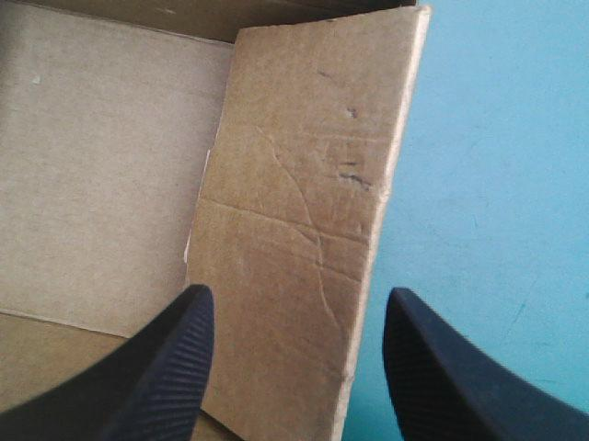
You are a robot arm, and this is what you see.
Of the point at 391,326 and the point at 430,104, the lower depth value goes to the point at 391,326.
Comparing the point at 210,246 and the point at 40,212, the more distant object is the point at 40,212.
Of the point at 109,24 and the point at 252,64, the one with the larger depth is the point at 109,24.
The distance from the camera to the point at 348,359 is 152 mm.
